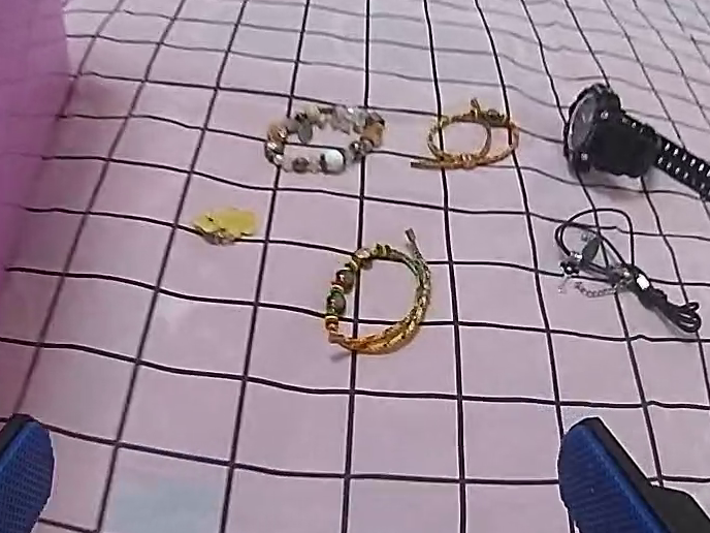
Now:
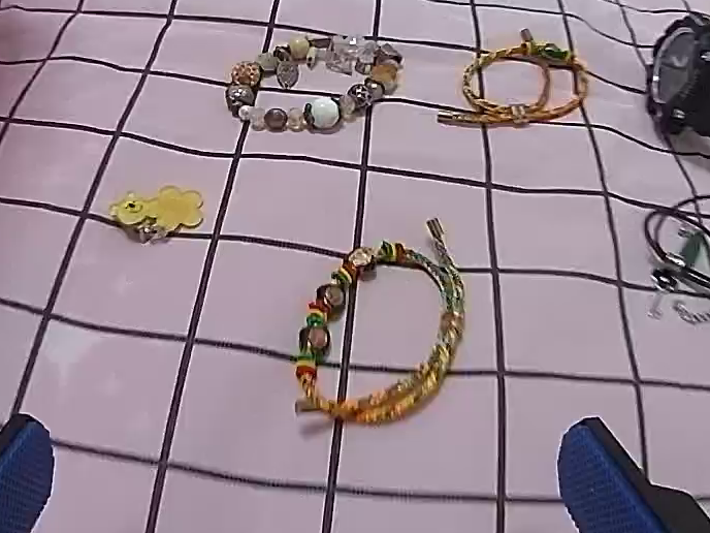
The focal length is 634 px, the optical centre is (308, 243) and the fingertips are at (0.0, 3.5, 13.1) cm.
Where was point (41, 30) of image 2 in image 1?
[120, 93]
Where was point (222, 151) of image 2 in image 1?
[265, 186]
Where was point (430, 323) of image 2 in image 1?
[409, 294]
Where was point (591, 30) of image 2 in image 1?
[524, 96]
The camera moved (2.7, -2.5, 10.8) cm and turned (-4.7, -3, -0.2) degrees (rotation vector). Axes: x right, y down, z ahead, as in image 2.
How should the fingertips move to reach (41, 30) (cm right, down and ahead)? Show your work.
Match in image 1: (120, 93)
Lens distortion: too large to triangulate
Depth by eye: about 26.7 cm
Right of the camera: about -12.5 cm
Down from the camera: about -10.0 cm
Offset = (right, down, depth) - fingertips = (-12.5, -10.0, 26.7) - (0.0, 3.5, 13.1) = (-12.5, -13.5, 13.6) cm
Is that point where the fingertips would close? no
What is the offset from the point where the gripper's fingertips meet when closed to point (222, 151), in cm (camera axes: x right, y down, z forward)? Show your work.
Match in image 1: (265, 186)
Lens distortion: small
Without the rotation = (265, 186) rotated by (4.7, 3, 0.2) degrees = (298, 133)
Shift in x = 298 - 222 = 76 px
Pixels from centre = 298 - 308 = -10 px
Depth = (focal length * move right - pixels from centre * move ahead) / shift = (634 * 2.7 - (-10) * 10.8) / 76 = (1711.8 - (-108)) / 76 = 1819.8 / 76 = 23.9 cm
Right of the camera = (x - centre x) * depth / focal length = (222 - 308) * 23.9 / 634 = -3.2 cm
Down from the camera = (y - centre y) * depth / focal length = (151 - 243) * 23.9 / 634 = -3.5 cm
Offset = (right, down, depth) - fingertips = (-3.2, -3.5, 23.9) - (0.0, 3.5, 13.1) = (-3.2, -7.0, 10.8) cm
Is that point where the fingertips would close? no
